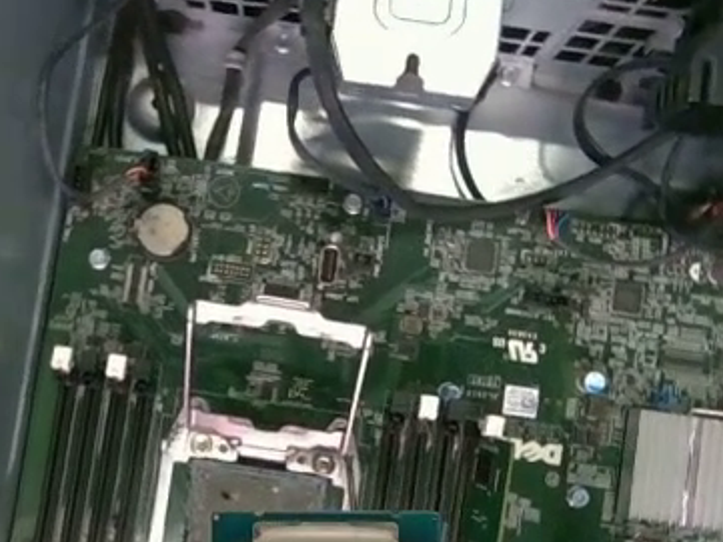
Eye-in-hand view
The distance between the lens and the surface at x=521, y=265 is 314mm.
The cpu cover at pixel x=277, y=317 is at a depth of 303mm.
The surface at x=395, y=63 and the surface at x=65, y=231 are 148mm apart.
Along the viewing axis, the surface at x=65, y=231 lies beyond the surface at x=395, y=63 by 67mm.
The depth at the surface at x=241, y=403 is 300mm.
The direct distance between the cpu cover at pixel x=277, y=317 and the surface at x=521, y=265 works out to 96mm.
